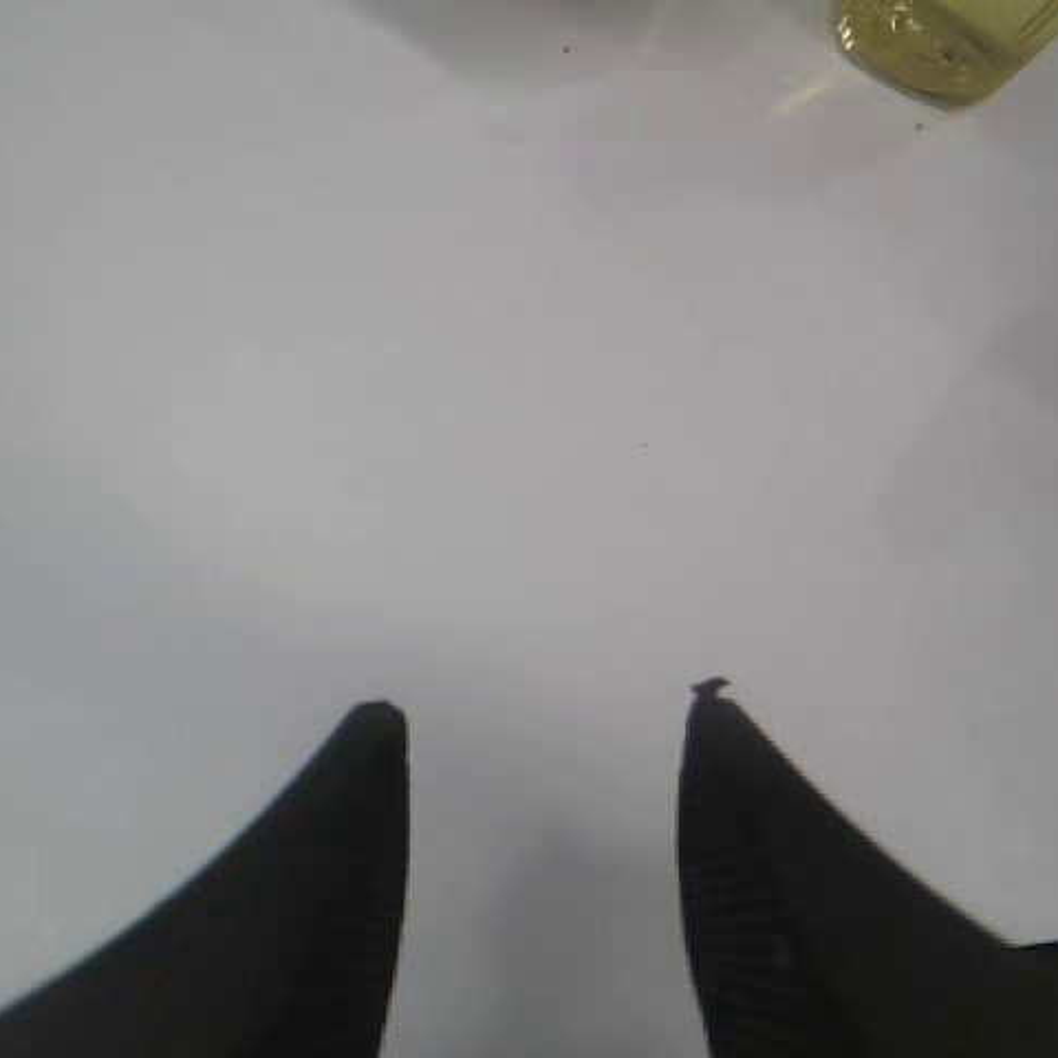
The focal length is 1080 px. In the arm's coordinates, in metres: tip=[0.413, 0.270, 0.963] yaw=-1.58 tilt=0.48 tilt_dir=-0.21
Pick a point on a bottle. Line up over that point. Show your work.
Bottle: at (948, 49)
Spot straight below the gripper: (464, 672)
Gap right in the picture ≈ 0.144 m
Gap up in the picture ≈ 0.189 m
Picture right, in the arm's axes = (cos(yaw), sin(yaw)) = (cos(-1.58), sin(-1.58)) = (-0.009, -1.000)
Picture up, in the arm's axes = (-sin(yaw), cos(yaw)) = (1.000, -0.009)
Move = gap right × picture right + gap up × picture up = 0.144 × (-0.009, -1.000) + 0.189 × (1.000, -0.009) = (0.188, -0.146) m
Target = tip + move = (0.413, 0.270) + (0.188, -0.146) = (0.601, 0.124) m
Distance to move = √(0.188² + (-0.146)²) = 0.238 m
Already lined up (within 0.02 m)? 0.238 ≥ 0.02, so no
